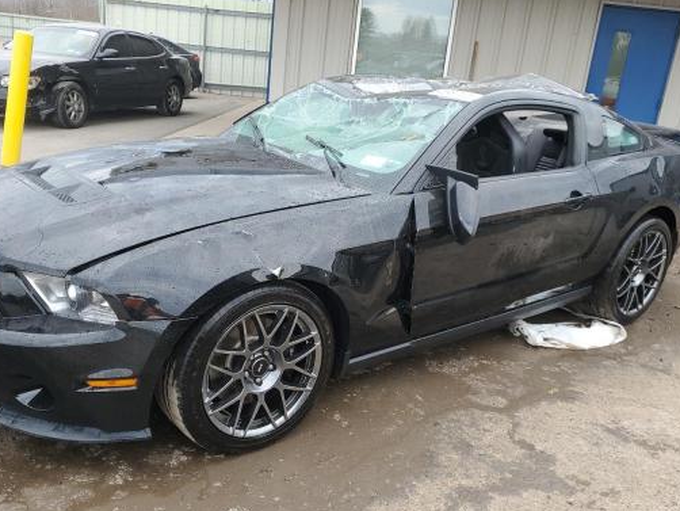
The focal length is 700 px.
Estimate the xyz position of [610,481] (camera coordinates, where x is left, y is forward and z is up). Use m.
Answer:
(-1.15, 2.95, -0.96)

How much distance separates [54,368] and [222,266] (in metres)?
0.68

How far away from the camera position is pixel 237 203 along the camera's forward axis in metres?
2.87

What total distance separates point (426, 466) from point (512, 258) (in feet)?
4.14

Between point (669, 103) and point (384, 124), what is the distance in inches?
265

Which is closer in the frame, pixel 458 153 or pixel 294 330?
pixel 294 330

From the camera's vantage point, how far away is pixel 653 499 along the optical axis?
285 cm

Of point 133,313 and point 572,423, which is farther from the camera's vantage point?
point 572,423

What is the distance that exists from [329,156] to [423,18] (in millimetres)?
5424

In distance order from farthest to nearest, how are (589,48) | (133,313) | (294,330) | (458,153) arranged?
(589,48)
(458,153)
(294,330)
(133,313)

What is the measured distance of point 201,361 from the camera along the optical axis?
2585 millimetres

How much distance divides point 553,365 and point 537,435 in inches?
33.9

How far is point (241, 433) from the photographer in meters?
2.83

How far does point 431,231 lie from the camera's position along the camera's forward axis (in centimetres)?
321

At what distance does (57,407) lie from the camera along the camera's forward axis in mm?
2466

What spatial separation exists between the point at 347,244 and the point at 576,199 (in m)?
1.62

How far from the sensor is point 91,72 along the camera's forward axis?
10.7m

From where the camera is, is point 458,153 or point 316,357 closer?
point 316,357

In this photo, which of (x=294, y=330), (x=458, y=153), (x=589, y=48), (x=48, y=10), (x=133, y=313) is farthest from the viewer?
(x=48, y=10)

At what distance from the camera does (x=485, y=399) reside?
11.7 ft

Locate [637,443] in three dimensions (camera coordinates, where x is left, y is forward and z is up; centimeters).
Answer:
(-139, 327, -88)

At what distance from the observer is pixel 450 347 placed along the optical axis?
4.13m

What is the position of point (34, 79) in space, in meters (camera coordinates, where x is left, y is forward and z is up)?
(4.31, 9.85, 2.48)
